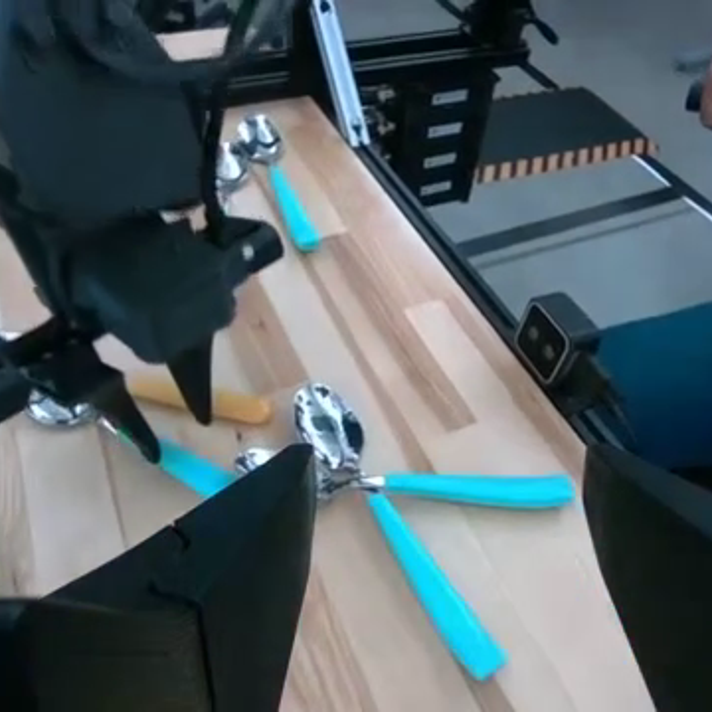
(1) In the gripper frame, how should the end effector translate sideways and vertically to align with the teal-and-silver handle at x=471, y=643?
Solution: Right by 2.8 centimetres, down by 18.0 centimetres
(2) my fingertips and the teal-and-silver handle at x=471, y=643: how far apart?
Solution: About 23.6 centimetres
